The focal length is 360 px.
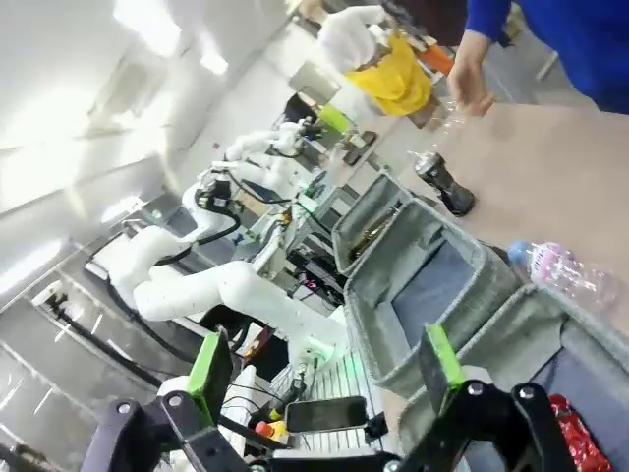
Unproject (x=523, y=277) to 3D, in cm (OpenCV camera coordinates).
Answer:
(27.9, 4.5, 42.1)

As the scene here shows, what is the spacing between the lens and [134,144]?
356.3 centimetres

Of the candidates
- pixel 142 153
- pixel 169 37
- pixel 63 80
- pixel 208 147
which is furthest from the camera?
pixel 208 147

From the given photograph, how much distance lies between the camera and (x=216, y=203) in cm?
107.2

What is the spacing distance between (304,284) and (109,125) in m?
2.335

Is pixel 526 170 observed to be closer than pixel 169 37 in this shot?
Yes

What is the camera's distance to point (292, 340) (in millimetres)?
1023

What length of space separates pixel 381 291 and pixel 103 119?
308.4 centimetres

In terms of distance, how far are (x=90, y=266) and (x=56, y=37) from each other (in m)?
2.611

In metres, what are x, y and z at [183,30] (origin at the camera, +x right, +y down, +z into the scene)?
(-1.271, -2.044, 2.832)

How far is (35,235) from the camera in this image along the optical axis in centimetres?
261.3

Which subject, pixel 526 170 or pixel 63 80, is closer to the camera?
pixel 526 170

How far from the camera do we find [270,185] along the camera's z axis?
252.6 centimetres

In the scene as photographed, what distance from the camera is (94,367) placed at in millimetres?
2849

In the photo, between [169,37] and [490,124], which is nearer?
[490,124]

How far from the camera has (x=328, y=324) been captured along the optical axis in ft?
3.419

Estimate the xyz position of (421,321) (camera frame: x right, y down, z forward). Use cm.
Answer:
(17.1, 12.5, 55.2)

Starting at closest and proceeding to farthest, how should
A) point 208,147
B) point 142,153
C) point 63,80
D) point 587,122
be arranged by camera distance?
1. point 587,122
2. point 63,80
3. point 142,153
4. point 208,147

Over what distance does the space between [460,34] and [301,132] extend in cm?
129.8

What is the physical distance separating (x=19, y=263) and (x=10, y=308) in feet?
1.505

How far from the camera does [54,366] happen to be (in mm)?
2540

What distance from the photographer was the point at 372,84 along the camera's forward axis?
7.469 ft

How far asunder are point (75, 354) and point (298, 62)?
17.685 ft
